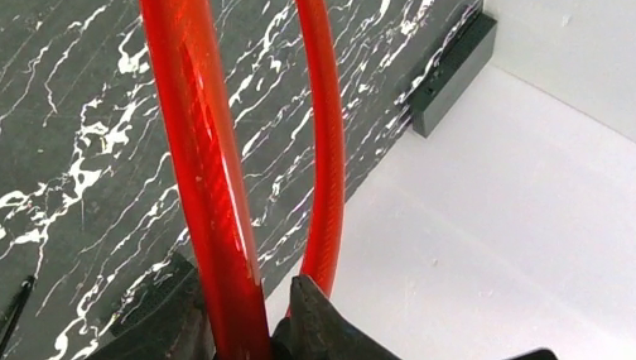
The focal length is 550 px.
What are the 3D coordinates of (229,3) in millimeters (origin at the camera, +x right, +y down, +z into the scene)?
(-59, -115, 360)

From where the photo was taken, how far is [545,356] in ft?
0.743

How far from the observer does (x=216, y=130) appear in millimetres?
105

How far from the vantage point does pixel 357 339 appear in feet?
0.313

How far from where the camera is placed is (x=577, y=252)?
30.68 inches

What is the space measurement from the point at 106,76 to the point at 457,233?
61.6cm

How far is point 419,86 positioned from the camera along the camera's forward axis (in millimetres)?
767

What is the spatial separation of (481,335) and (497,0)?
1.468ft

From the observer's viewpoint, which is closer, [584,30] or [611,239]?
[584,30]

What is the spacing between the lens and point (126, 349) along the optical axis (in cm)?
8.5

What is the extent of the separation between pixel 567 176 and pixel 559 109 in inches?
4.01

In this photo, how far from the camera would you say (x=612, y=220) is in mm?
784

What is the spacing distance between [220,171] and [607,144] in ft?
2.711

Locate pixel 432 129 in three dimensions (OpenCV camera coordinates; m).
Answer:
(0.168, -0.074, 0.847)

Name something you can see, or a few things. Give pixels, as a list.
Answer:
- red cable lock [196,100]

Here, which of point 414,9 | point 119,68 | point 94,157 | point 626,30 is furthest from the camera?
point 626,30

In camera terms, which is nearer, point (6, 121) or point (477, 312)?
point (6, 121)

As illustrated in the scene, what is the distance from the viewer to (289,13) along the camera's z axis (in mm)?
420
